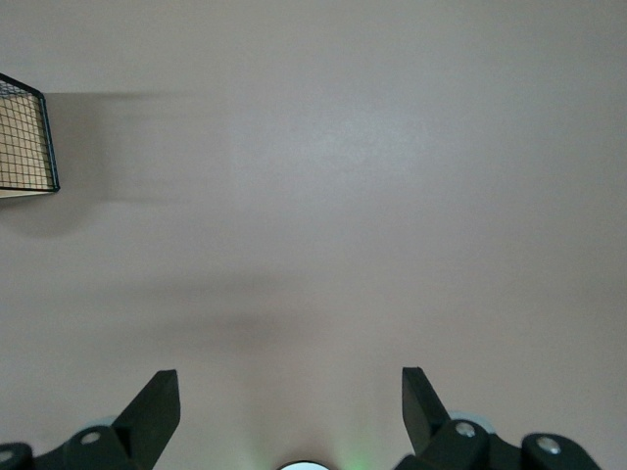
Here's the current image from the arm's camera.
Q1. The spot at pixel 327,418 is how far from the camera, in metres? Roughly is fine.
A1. It's 0.68 m away.

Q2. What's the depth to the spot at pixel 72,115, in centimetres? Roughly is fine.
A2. The spot at pixel 72,115 sits about 60 cm away.

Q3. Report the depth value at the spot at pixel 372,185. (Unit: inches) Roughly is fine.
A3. Roughly 25 in.

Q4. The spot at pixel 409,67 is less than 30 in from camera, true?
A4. yes

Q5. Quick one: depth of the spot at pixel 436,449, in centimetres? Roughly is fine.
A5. Close to 10 cm.

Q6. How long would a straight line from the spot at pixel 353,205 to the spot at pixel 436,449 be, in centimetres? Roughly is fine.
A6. Looks like 56 cm.

